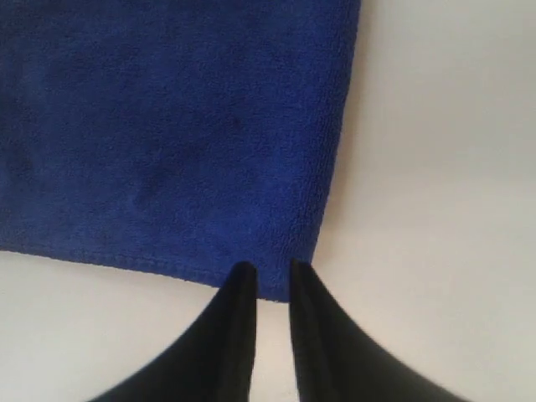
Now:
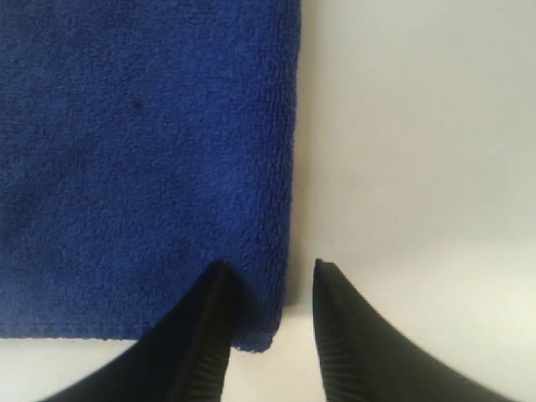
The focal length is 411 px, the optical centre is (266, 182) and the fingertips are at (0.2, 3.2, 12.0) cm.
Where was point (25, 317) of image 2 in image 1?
[142, 254]
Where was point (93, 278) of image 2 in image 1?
[192, 233]
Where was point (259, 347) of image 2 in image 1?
[280, 298]
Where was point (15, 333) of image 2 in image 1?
[132, 265]
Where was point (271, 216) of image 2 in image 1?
[315, 201]
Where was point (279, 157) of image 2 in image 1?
[325, 162]
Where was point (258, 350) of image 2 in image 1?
[280, 300]
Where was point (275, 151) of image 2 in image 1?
[323, 157]
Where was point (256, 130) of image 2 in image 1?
[313, 142]
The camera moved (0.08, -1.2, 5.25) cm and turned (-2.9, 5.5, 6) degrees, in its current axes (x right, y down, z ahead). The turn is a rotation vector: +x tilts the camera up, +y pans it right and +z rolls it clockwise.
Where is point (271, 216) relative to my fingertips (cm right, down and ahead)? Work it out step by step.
Same point in image 1: (315, 201)
Lens distortion: small
With the camera's turn undone = (315, 201) rotated by (2.9, -5.5, -6) degrees = (276, 177)
Shift in y = 177 - 216 = -39 px
Pixels from centre = 177 - 182 = -5 px
Depth = (focal length * move down - pixels from centre * move ahead) / shift = (411 * (-1.2) - (-5) * 5.25) / (-39) = (-493.2 - (-26.25)) / (-39) = -466.95 / (-39) = 12.0 cm
Right of the camera = (x - centre x) * depth / focal length = (271 - 266) * 12.0 / 411 = 0.1 cm
Down from the camera = (y - centre y) * depth / focal length = (216 - 182) * 12.0 / 411 = 1.0 cm
From the fingertips = (right, down, depth) - fingertips = (0.1, 1.0, 12.0) - (0.2, 3.2, 12.0) = (-0.1, -2.2, 0.0) cm
Is that point where the fingertips would close? no
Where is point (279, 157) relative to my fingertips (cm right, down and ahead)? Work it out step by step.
Same point in image 1: (325, 162)
Lens distortion: small
With the camera's turn undone = (325, 162) rotated by (2.9, -5.5, -6) degrees = (282, 137)
Shift in y = 137 - 157 = -20 px
Pixels from centre = 137 - 182 = -45 px
Depth = (focal length * move down - pixels from centre * move ahead) / shift = (411 * (-1.2) - (-45) * 5.25) / (-20) = (-493.2 - (-236.25)) / (-20) = -256.95 / (-20) = 12.8 cm
Right of the camera = (x - centre x) * depth / focal length = (279 - 266) * 12.8 / 411 = 0.4 cm
Down from the camera = (y - centre y) * depth / focal length = (157 - 182) * 12.8 / 411 = -0.8 cm
From the fingertips = (right, down, depth) - fingertips = (0.4, -0.8, 12.8) - (0.2, 3.2, 12.0) = (0.2, -4.0, 0.8) cm
Is that point where the fingertips would close? no
